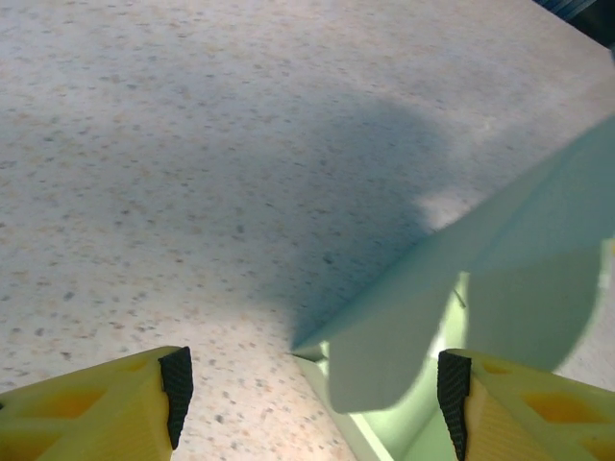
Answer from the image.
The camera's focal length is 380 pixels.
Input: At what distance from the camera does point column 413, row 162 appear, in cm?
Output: Approximately 32.5 cm.
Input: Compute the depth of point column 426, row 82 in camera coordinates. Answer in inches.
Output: I'd estimate 14.5 in.
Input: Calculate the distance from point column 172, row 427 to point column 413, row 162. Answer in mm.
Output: Just about 289 mm.
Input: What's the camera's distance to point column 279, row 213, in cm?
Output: Its depth is about 24.6 cm.
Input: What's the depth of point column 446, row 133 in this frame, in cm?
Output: Depth: 36.0 cm.
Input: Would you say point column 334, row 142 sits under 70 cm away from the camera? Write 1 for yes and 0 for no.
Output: 1
